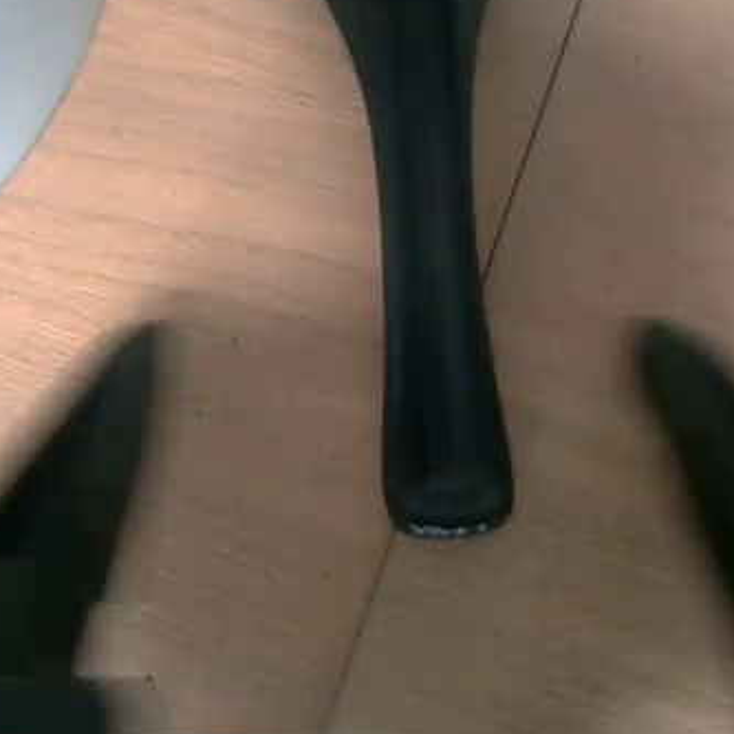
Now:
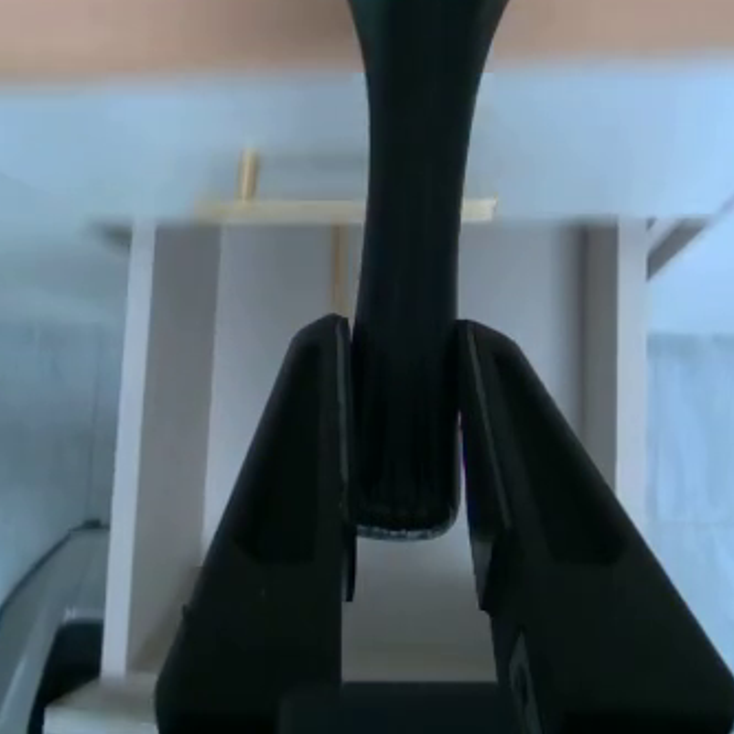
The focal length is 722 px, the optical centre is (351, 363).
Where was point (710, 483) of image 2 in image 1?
out of view
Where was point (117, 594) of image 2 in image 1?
out of view
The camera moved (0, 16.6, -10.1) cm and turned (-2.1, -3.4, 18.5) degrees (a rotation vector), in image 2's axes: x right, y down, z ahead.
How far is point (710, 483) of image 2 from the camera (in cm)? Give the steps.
In image 1: out of view, so can't triangulate
Depth by eye ≈ 90.4 cm
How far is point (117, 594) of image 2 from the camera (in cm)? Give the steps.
In image 1: out of view, so can't triangulate
Depth by eye ≈ 49.0 cm
